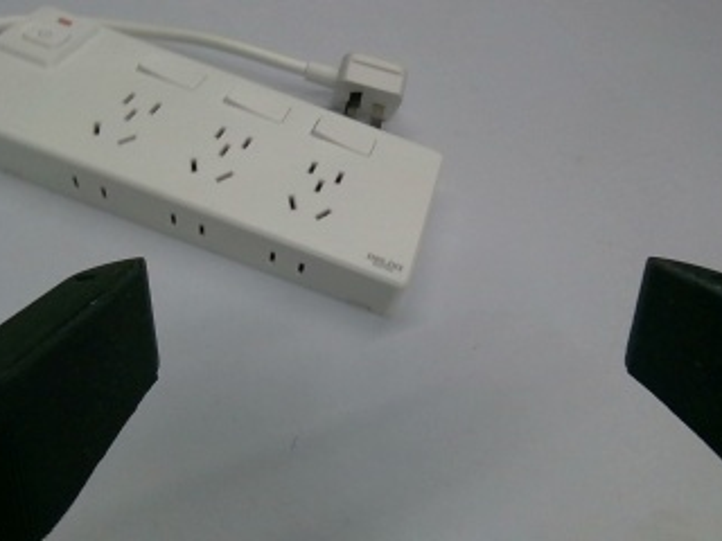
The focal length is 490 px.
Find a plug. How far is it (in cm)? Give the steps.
Pixel: (371, 84)
Endpoints: (336, 78), (400, 100)
Size in the image = √((400 − 336)² + (100 − 78)²) = 68 px
True size ≈ 3.4 cm
Distance from the camera = focal length × true size / size in the image = 490 × 3.4 / 68 = 24.5 cm
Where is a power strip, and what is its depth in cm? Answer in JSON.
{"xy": [188, 149], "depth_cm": 20.5}
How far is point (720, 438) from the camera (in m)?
0.08
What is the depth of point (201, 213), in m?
0.19
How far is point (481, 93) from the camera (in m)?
0.33
